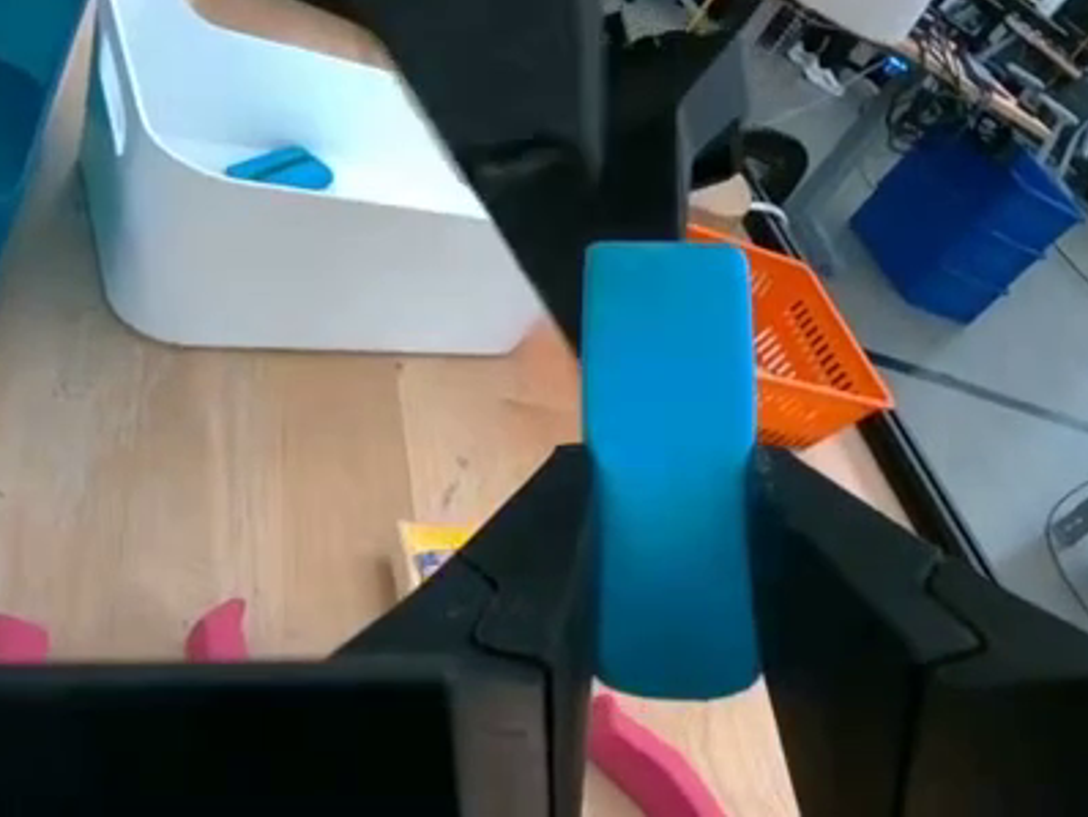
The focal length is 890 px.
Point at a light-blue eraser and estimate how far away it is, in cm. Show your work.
Position in the image: (665, 288)
Opposite edges: (665, 243), (673, 696)
Span in the image = √((673 − 665)² + (696 − 243)²) = 453 px
True span ≈ 5.2 cm
Depth = focal length × true span ÷ span in the image = 890 × 5.2 ÷ 453 = 10.2 cm
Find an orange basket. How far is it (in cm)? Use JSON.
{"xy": [824, 392], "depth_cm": 42.5}
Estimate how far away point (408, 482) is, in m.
0.324
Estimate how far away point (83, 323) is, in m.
0.299
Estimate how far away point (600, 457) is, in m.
0.101
